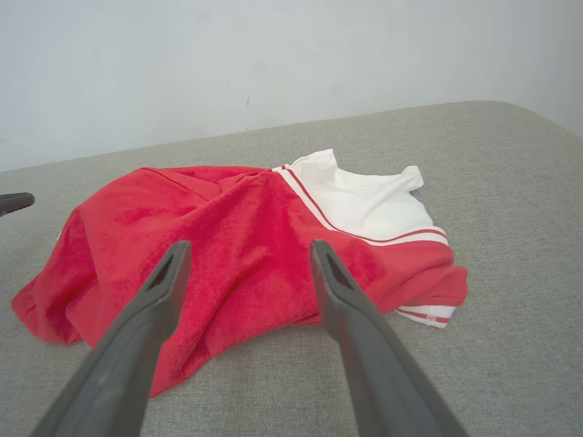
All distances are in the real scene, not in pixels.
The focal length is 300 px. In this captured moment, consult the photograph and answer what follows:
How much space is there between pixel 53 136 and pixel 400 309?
0.723 meters

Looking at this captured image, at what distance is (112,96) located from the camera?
0.534 metres

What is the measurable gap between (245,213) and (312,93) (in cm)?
43.5

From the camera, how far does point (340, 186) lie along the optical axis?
0.927ft

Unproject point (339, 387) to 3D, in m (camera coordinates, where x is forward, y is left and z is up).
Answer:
(0.177, -0.028, -0.099)

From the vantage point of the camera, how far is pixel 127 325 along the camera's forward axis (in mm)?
67

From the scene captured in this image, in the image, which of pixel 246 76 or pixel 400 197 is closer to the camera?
pixel 400 197

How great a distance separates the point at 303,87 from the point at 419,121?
0.792 ft

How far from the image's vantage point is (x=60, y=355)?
0.188 m

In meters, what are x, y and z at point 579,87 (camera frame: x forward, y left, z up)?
(0.600, -0.551, 0.252)

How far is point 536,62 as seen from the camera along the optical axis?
22.24 inches

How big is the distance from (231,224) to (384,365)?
0.500 ft

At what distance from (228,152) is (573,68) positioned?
66.2 centimetres

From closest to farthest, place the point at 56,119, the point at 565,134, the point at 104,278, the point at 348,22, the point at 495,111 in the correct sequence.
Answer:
the point at 104,278 → the point at 565,134 → the point at 495,111 → the point at 348,22 → the point at 56,119

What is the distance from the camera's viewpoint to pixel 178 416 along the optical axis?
0.167m

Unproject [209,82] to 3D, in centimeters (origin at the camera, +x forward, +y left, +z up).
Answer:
(53.9, 15.4, 25.3)

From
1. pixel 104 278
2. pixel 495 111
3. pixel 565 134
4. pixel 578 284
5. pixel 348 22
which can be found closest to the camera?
pixel 104 278

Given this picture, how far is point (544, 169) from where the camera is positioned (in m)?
0.311

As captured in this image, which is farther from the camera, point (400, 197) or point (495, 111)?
point (495, 111)

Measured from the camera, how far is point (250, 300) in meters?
0.183

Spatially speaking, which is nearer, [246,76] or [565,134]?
[565,134]

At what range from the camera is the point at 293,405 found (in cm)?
17.1

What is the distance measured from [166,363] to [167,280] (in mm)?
113
